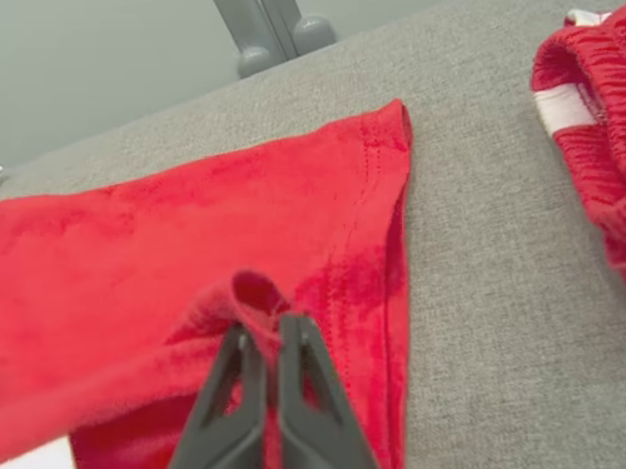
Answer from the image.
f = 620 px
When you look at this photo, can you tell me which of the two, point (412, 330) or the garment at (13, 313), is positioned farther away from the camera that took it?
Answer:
garment at (13, 313)
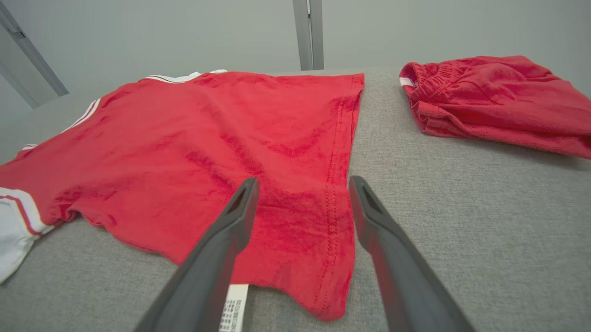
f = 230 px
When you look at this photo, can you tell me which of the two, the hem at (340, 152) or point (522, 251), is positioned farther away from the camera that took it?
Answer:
hem at (340, 152)
